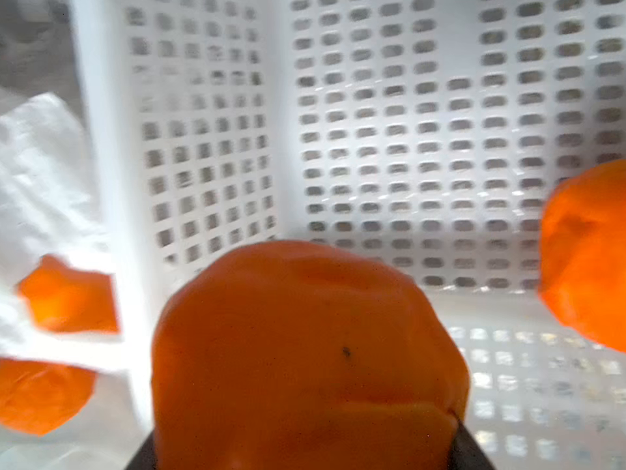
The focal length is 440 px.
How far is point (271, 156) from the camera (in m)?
0.246
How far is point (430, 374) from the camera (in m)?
0.080
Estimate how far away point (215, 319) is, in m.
0.080
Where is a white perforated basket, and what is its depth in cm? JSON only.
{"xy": [401, 9], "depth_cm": 22.3}
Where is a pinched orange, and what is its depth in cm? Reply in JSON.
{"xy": [310, 373], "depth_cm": 7.4}
